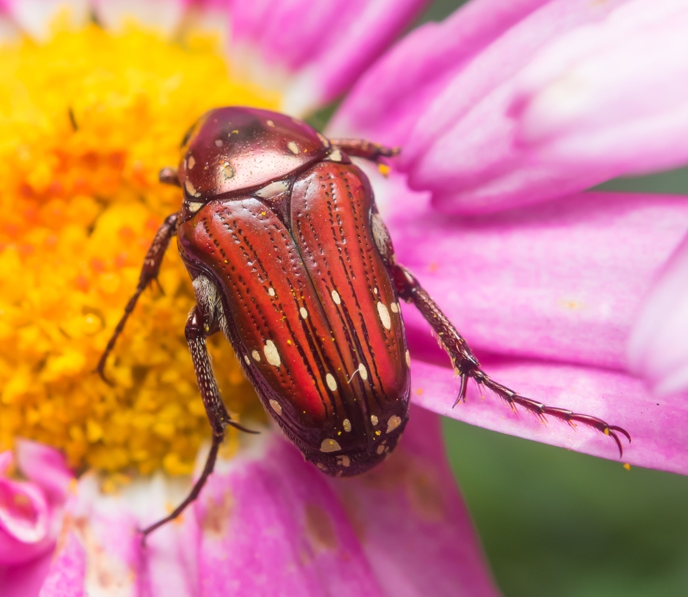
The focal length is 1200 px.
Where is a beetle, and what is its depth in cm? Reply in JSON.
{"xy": [304, 288], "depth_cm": 3.7}
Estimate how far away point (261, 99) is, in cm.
4.8
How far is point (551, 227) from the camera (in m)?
0.041
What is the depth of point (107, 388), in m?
0.042
